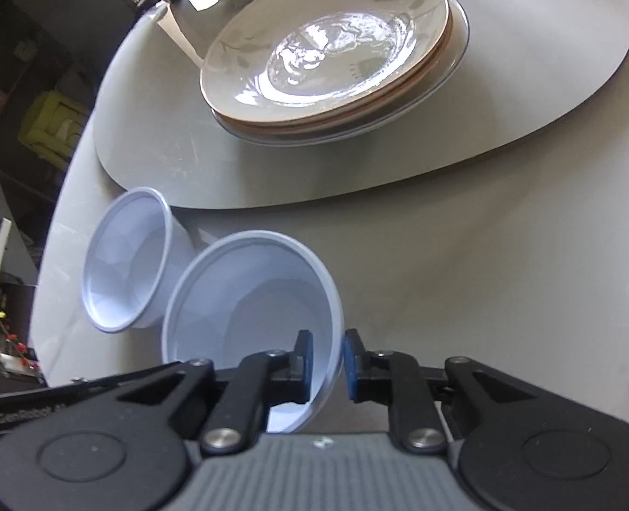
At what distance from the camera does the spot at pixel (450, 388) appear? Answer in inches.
approx. 3.2 in

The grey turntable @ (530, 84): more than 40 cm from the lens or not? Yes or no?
no

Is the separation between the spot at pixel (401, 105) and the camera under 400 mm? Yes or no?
yes

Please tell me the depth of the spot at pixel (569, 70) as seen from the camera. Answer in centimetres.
approx. 18.0 cm

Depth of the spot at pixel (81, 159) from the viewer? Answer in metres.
approx. 0.425 m

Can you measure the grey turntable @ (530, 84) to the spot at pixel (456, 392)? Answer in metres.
approx. 0.224 m

